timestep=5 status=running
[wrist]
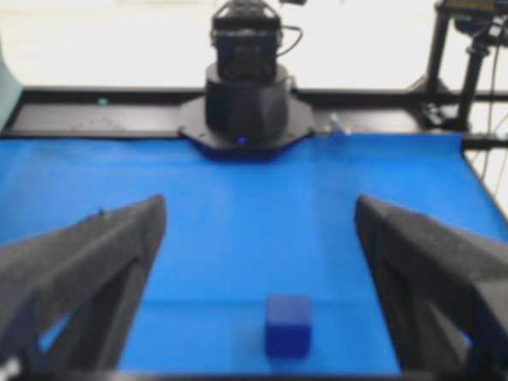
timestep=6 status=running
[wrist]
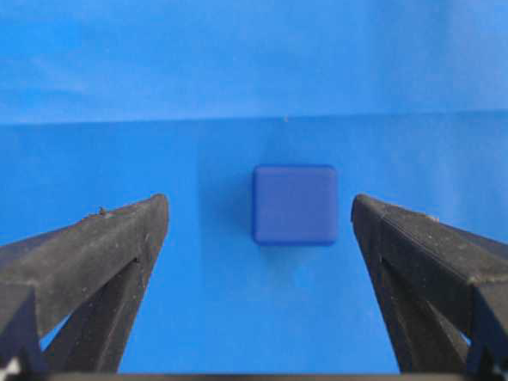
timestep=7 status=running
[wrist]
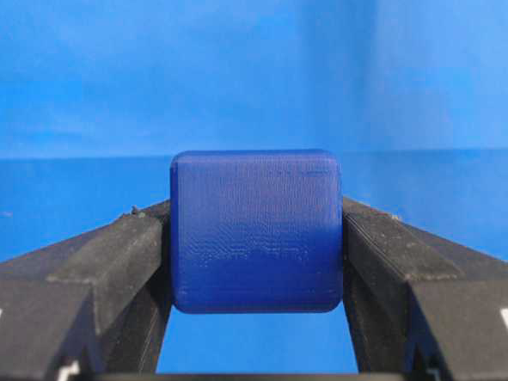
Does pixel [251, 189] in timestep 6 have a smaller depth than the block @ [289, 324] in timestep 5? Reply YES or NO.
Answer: YES
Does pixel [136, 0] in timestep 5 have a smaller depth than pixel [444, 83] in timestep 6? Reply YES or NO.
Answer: NO
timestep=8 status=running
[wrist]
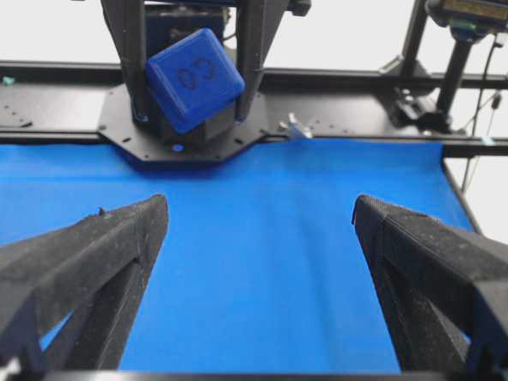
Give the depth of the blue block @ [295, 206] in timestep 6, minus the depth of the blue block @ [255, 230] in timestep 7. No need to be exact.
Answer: 5in
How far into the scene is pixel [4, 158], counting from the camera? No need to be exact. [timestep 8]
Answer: 24in
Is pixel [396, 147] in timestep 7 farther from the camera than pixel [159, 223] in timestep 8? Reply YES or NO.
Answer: YES
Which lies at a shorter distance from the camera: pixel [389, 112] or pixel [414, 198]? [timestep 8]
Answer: Pixel [414, 198]
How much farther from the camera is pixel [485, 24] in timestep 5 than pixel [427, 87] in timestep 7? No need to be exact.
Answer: 7in
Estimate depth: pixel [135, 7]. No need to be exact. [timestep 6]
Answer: 12in
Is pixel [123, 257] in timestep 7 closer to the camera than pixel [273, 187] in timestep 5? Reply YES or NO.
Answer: YES
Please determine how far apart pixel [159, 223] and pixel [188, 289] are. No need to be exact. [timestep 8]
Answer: 14in
